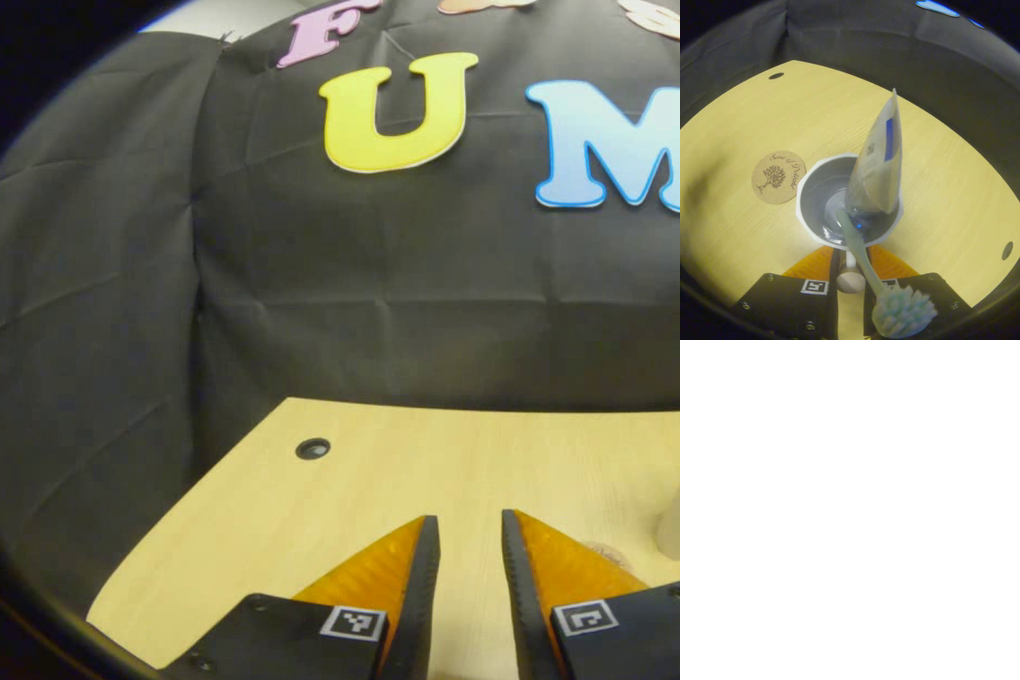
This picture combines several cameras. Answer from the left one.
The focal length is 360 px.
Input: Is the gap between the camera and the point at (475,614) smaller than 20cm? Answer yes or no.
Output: No
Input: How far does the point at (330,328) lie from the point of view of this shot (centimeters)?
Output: 83cm
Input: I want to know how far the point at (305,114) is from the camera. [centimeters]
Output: 68cm
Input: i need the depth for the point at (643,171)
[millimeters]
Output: 399mm
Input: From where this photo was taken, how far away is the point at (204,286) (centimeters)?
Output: 99cm
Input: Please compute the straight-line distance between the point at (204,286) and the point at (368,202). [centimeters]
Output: 57cm
